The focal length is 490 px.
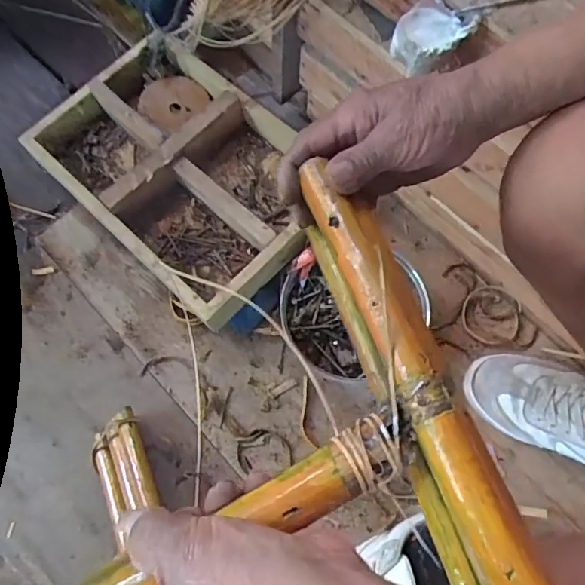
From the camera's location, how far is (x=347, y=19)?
481mm

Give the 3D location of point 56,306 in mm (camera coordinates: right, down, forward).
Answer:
(-305, 18, 631)

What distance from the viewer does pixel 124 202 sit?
60.2cm

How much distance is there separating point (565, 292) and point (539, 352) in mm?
288

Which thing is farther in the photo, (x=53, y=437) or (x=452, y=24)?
(x=53, y=437)

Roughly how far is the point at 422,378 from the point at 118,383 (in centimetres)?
46.8

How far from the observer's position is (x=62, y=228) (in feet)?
2.170

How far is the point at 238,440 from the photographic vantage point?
0.575 meters

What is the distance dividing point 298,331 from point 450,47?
341 millimetres

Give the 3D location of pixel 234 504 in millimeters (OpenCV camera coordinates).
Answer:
(-29, 104, 240)

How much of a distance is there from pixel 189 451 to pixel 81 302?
0.240 meters

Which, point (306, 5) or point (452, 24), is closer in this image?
point (452, 24)

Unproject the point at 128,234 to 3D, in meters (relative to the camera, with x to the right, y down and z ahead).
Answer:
(-0.198, -0.070, 0.590)

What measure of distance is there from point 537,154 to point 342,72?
0.991 ft

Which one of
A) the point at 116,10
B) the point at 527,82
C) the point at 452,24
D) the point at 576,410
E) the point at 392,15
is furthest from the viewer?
the point at 116,10

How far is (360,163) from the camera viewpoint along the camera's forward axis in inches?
11.19

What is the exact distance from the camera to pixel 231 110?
0.636 meters

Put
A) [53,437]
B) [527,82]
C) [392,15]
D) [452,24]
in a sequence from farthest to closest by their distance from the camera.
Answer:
[53,437] > [392,15] > [452,24] > [527,82]

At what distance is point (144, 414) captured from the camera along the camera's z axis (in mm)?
597

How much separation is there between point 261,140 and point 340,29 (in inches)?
8.03

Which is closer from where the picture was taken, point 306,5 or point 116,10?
point 306,5

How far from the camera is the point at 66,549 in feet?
1.790

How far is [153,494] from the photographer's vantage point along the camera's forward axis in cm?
51.7
